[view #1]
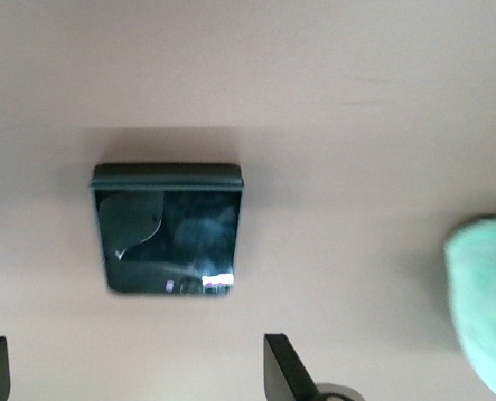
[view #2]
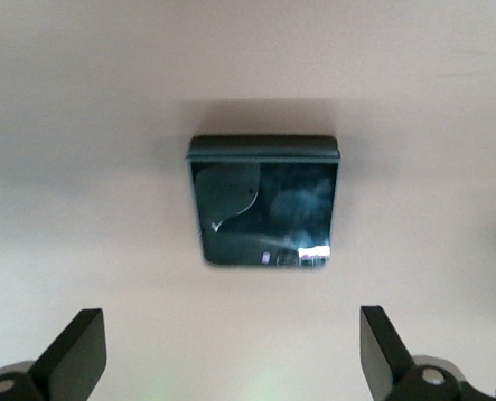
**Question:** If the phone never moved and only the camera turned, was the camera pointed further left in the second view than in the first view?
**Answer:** Yes.

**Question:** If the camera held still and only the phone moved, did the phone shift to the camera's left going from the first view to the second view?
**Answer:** No.

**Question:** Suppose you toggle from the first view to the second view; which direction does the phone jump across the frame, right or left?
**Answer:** Right.

